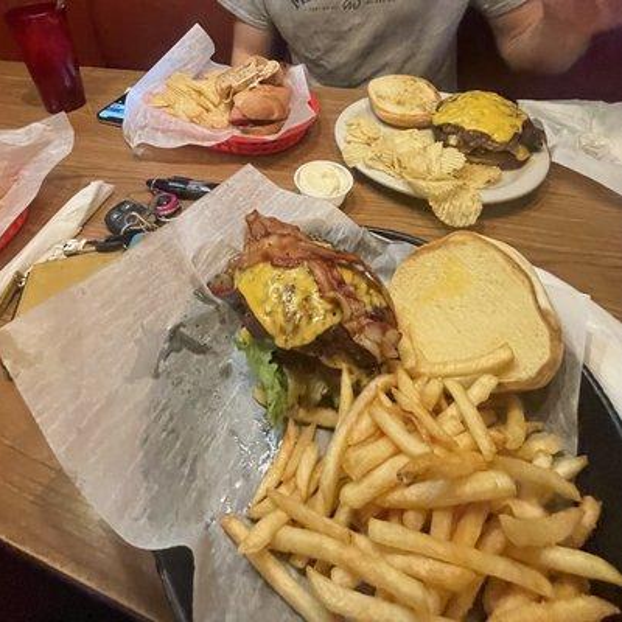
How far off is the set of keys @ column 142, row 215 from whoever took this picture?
0.735 meters
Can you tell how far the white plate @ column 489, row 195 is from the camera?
0.716 meters
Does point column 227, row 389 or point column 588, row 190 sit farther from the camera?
point column 588, row 190
